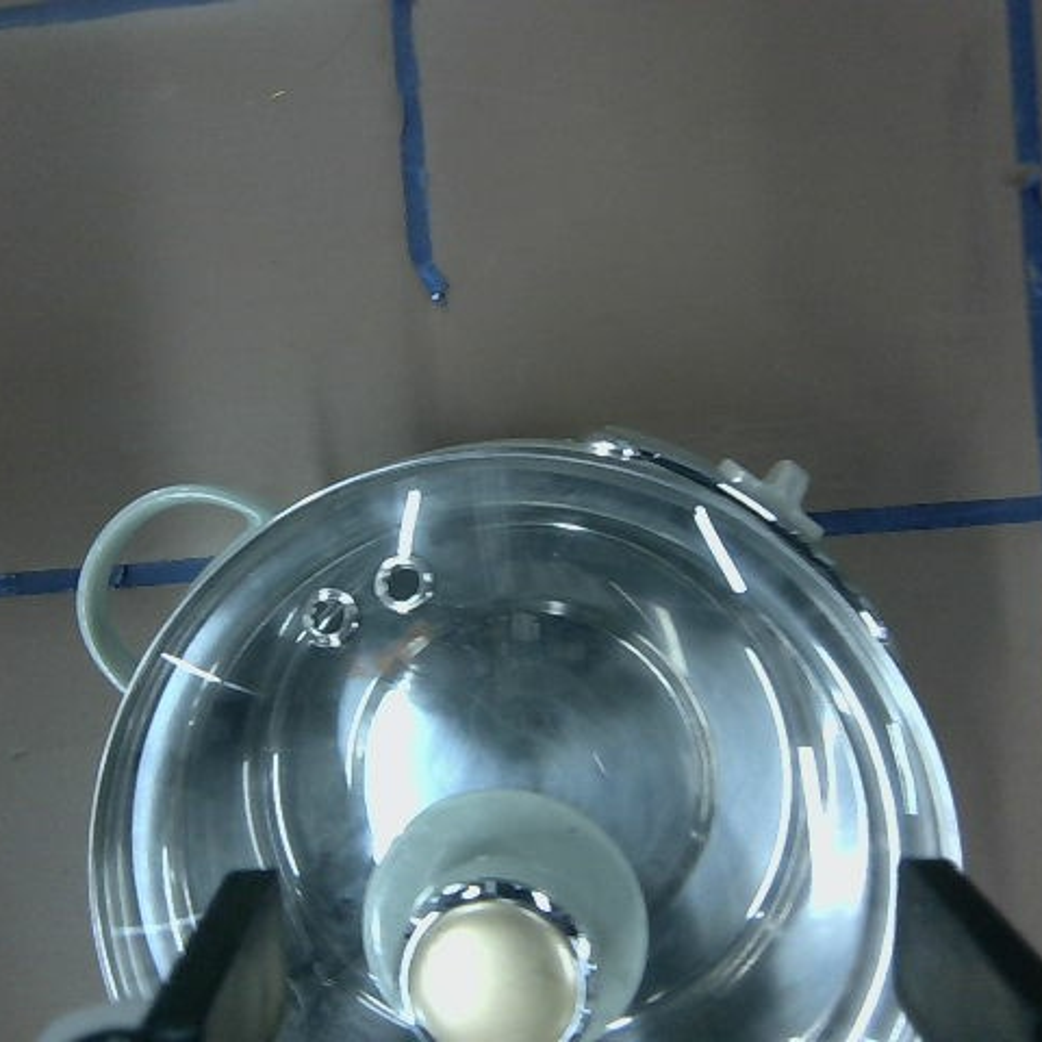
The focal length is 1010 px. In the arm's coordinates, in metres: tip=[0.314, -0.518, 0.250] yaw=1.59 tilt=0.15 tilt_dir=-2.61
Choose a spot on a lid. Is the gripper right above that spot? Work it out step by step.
Lid: pixel (580, 628)
Where the gripper would land: (585, 692)
Error right in the image ≈ -0.001 m
Error up in the image ≈ 0.024 m
Image right, in the arm's axes = (cos(yaw), sin(yaw)) = (cos(1.59), sin(1.59)) = (-0.019, 1.000)
Image up, in the arm's axes = (-sin(yaw), cos(yaw)) = (-1.000, -0.019)
Move = error right * image right + error up * image up = -0.001 * (-0.019, 1.000) + 0.024 * (-1.000, -0.019) = (-0.024, -0.001) m
Target = tip + move = (0.314, -0.518) + (-0.024, -0.001) = (0.290, -0.519) m
Distance to move = sqrt((-0.024)^2 + (-0.001)^2) = 0.024 m
Lined up (within 0.02 m)? 0.024 >= 0.02, so no
